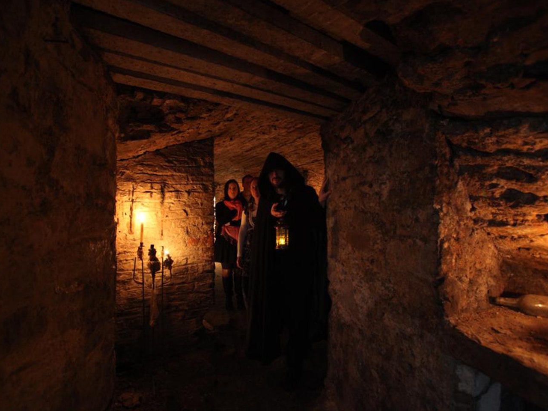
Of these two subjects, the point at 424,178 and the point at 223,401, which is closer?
the point at 424,178

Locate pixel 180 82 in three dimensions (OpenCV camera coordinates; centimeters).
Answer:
(-60, -79, 182)

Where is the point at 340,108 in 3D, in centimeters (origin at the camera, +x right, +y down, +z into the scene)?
(53, -78, 225)

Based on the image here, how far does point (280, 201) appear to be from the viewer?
10.4 feet

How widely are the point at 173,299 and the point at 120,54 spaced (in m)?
3.31

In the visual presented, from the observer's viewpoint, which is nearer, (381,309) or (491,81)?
(491,81)

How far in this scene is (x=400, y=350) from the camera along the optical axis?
5.44 feet

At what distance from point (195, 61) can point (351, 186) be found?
1349 mm

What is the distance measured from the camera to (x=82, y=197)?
4.56 feet

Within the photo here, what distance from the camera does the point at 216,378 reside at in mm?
3239

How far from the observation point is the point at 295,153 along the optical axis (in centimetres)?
525

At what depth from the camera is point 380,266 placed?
1.83 m

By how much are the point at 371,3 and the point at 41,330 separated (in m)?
1.82

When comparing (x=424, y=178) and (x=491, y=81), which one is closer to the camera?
(x=491, y=81)

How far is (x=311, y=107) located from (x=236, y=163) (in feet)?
13.5

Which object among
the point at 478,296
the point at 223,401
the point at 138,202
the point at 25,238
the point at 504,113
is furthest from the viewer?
the point at 138,202

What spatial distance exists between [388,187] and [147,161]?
3.20 meters

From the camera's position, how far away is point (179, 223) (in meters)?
3.98

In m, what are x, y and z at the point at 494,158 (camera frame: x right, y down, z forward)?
(1.12, -0.24, 1.42)

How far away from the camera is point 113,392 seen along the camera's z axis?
168 centimetres

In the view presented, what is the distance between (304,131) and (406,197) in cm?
271

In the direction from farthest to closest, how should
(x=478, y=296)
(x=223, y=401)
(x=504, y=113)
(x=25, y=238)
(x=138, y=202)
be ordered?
1. (x=138, y=202)
2. (x=223, y=401)
3. (x=478, y=296)
4. (x=504, y=113)
5. (x=25, y=238)

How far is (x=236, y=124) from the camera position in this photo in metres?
3.74
